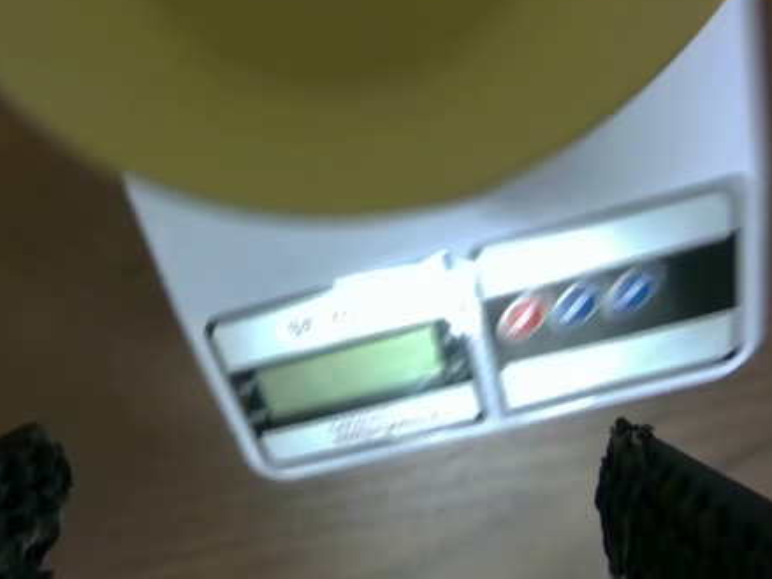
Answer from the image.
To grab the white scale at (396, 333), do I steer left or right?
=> Right
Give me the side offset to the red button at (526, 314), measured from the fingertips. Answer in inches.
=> 2.1 in right
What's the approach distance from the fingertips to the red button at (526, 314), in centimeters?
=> 6.2 cm
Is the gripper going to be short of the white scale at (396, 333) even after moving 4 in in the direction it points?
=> No
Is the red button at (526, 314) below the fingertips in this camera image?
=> No
